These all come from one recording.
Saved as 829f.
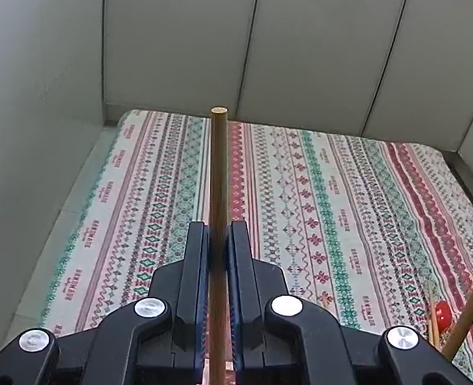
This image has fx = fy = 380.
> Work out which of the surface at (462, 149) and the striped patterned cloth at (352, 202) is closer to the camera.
the striped patterned cloth at (352, 202)
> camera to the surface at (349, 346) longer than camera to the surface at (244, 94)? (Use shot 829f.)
no
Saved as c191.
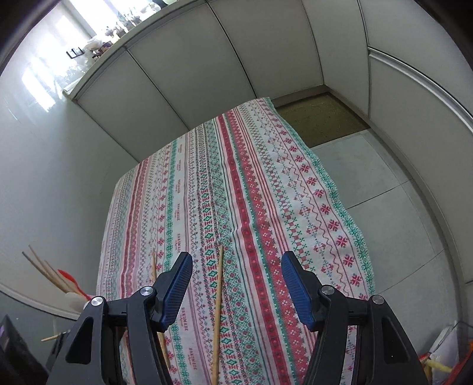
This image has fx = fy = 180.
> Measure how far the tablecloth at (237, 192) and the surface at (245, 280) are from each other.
15.6 centimetres
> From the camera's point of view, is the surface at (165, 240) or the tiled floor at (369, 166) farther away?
the tiled floor at (369, 166)
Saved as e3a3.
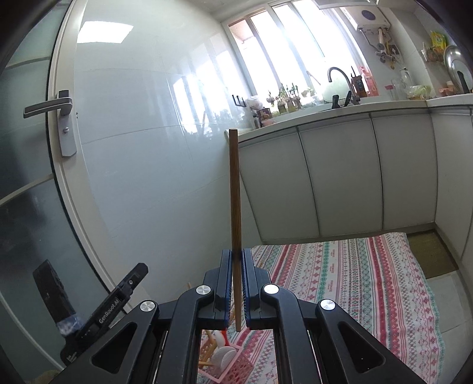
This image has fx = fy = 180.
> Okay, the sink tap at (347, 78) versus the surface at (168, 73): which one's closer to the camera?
the surface at (168, 73)
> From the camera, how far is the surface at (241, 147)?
103.3 centimetres
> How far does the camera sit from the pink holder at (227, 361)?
20.9 centimetres
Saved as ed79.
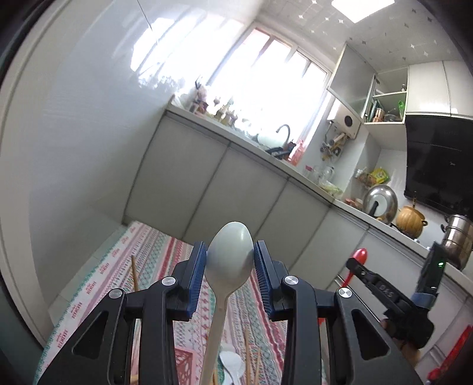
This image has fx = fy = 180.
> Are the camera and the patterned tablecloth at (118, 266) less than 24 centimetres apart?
no
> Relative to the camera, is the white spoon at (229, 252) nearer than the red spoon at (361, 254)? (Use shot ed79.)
yes
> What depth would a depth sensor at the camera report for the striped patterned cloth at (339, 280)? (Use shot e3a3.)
41.2 centimetres
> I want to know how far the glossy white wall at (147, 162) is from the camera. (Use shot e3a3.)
58.0 centimetres
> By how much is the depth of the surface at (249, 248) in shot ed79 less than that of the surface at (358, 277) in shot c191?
6.5 centimetres
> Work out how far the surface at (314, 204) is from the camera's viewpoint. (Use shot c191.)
25.6 centimetres
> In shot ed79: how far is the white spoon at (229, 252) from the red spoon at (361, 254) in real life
23.6 centimetres
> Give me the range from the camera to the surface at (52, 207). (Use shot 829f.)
77.7 centimetres
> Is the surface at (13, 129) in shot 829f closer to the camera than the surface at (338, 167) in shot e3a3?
yes
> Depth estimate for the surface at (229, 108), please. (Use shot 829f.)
107.3 centimetres
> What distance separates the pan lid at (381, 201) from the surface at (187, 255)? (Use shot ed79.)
139.2 centimetres
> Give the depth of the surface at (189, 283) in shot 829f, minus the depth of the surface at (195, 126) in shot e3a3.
-71.2 centimetres
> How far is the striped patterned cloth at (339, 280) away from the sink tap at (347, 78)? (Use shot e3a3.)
128.4 centimetres
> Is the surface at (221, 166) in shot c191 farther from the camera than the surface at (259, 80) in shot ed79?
no
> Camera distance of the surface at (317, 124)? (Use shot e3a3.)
78.7 centimetres
